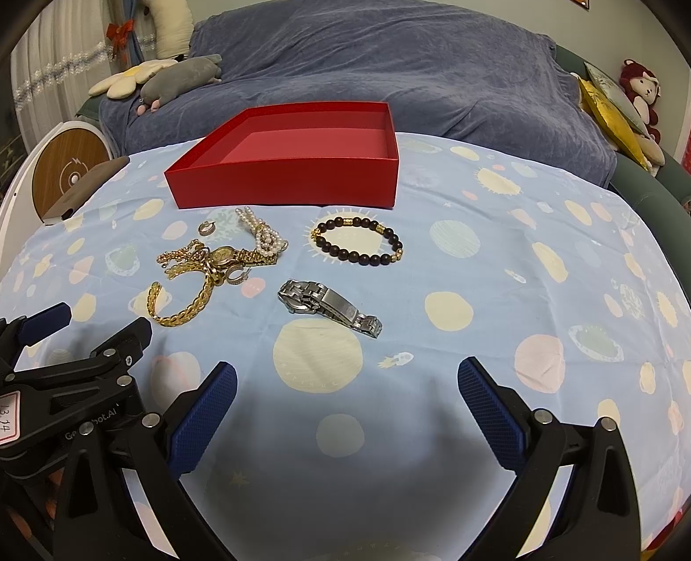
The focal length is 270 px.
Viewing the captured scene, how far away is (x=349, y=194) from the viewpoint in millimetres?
240

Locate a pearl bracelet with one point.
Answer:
(265, 236)

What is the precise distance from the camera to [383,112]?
0.373 metres

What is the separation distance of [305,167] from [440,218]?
13.3 centimetres

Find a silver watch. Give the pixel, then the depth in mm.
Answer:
(329, 304), 163 mm

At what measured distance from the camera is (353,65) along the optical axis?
2.895ft

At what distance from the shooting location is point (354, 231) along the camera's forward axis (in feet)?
0.753

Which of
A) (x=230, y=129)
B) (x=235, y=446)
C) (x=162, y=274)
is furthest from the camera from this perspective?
(x=230, y=129)

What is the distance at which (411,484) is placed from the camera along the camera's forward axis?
0.105 m

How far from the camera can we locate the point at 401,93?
688 mm

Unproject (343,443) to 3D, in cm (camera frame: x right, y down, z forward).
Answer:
(-0.1, 8.4, 12.2)

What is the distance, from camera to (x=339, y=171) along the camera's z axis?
0.729 ft

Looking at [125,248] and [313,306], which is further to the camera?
[125,248]

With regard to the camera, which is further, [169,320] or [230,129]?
[230,129]

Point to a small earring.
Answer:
[208,228]

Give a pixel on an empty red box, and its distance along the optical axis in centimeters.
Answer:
(283, 183), 23.5 centimeters

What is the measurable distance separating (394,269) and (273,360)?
0.354ft

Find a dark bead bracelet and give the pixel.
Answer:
(358, 242)

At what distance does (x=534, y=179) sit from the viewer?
320 millimetres

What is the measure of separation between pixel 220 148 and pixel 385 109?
0.261 metres

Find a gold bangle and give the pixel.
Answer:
[179, 317]

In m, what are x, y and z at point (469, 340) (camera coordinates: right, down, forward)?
(0.080, 0.039, 0.160)

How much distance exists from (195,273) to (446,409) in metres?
0.206
